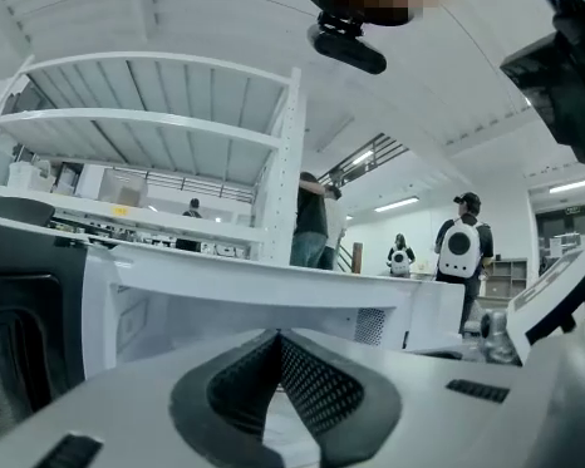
the white shelving rack at (151, 131) depth value - 69 cm
estimated 3D distance, the white shelving rack at (151, 131) to the spot at (330, 297) - 102 cm
camera range to the spot at (423, 235) - 362 cm
